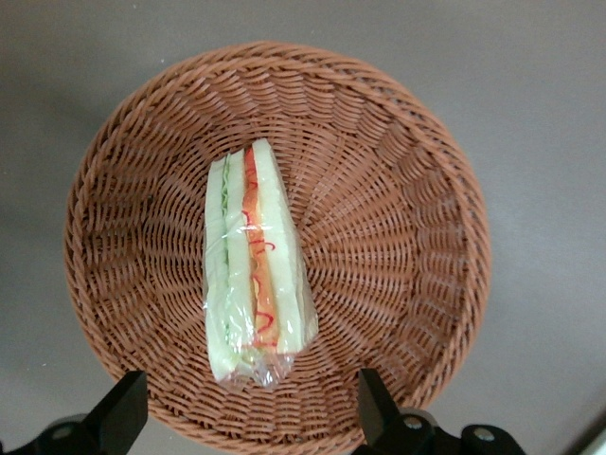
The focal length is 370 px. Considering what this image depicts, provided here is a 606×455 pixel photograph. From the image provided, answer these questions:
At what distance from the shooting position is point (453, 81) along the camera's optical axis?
272 mm

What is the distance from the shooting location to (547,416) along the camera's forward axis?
0.318 metres

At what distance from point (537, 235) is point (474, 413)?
6.46 inches

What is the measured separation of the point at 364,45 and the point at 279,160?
106 mm

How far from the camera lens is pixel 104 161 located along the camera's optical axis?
24.1cm

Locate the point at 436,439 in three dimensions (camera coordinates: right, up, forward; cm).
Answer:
(3.5, -5.6, 9.8)

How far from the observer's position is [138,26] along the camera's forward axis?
277 mm

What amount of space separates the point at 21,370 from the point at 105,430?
1.054ft

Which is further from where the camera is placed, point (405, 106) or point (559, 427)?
point (559, 427)

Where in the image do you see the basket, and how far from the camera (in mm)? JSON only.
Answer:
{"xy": [398, 237], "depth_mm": 280}

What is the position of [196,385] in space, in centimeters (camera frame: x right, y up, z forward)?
(-8.9, -12.5, 29.8)

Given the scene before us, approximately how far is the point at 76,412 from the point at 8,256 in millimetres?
157

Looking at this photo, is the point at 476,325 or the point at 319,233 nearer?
the point at 476,325

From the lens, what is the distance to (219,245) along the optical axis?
0.209 m

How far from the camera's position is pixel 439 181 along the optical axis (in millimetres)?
238

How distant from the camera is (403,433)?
9.7 cm

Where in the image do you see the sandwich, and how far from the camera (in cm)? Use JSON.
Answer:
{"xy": [254, 265], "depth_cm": 19.8}

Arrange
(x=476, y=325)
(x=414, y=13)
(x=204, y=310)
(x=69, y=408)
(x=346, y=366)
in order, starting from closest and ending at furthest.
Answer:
(x=204, y=310) < (x=476, y=325) < (x=414, y=13) < (x=346, y=366) < (x=69, y=408)

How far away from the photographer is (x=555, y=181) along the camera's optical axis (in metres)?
0.282
